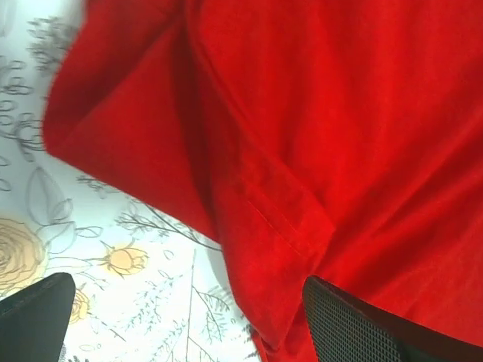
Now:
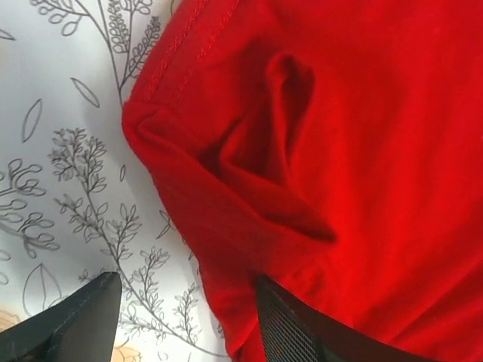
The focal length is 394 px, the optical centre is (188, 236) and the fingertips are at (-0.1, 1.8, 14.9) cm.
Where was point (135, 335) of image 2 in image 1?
[139, 235]
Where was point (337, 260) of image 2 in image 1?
[326, 145]
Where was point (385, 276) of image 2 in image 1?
[374, 160]
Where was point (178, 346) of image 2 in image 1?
[182, 243]
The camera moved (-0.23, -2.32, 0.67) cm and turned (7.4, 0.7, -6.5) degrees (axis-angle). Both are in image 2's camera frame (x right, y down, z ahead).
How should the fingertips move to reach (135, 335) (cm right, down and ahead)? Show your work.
In image 1: (139, 235)
Lens distortion: small
With the camera's turn undone = (139, 235) rotated by (-7.4, -0.7, 6.5) degrees = (131, 280)
Disparity in y = 280 - 335 = -55 px
Pixels from centre = 280 - 236 = 44 px
Depth = (focal length * move down - pixels from centre * move ahead) / disparity = (394 * (-2.32) - 44 * 0.67) / (-55) = (-914.08 - 29.48) / (-55) = -943.56 / (-55) = 17.2 cm
Right of the camera = (x - centre x) * depth / focal length = (135 - 188) * 17.2 / 394 = -2.3 cm
Down from the camera = (y - centre y) * depth / focal length = (335 - 236) * 17.2 / 394 = 4.3 cm
Offset = (right, down, depth) - fingertips = (-2.3, 4.3, 17.2) - (-0.1, 1.8, 14.9) = (-2.2, 2.5, 2.3) cm
Is that point where the fingertips would close? no
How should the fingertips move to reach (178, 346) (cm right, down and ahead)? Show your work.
In image 1: (182, 243)
Lens distortion: small
With the camera's turn undone = (182, 243) rotated by (-7.4, -0.7, 6.5) degrees = (173, 293)
Disparity in y = 293 - 346 = -53 px
Pixels from centre = 293 - 236 = 57 px
Depth = (focal length * move down - pixels from centre * move ahead) / disparity = (394 * (-2.32) - 57 * 0.67) / (-53) = (-914.08 - 38.19) / (-53) = -952.27 / (-53) = 18.0 cm
Right of the camera = (x - centre x) * depth / focal length = (178 - 188) * 18.0 / 394 = -0.5 cm
Down from the camera = (y - centre y) * depth / focal length = (346 - 236) * 18.0 / 394 = 5.0 cm
Offset = (right, down, depth) - fingertips = (-0.5, 5.0, 18.0) - (-0.1, 1.8, 14.9) = (-0.4, 3.2, 3.1) cm
Is that point where the fingertips would close? no
